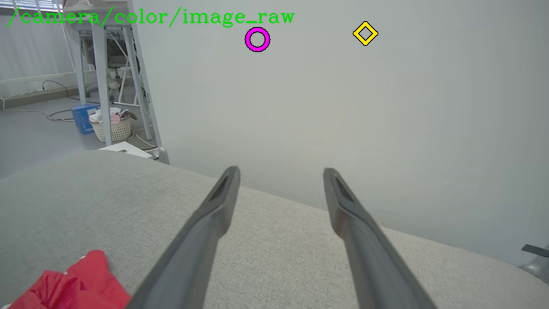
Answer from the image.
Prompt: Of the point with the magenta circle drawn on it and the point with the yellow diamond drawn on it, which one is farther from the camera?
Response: The point with the magenta circle drawn on it lies farther out.

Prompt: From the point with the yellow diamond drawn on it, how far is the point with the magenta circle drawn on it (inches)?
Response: Best guess: 9.6 inches.

